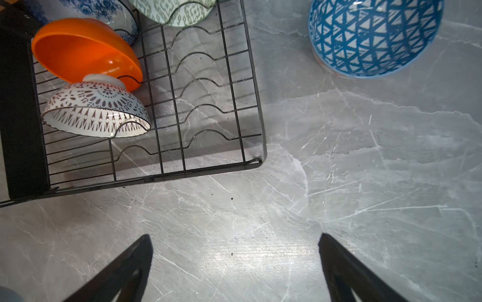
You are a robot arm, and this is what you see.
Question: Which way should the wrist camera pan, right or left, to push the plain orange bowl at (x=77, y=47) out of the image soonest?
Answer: right

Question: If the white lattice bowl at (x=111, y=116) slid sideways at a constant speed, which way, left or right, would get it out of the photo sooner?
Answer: left

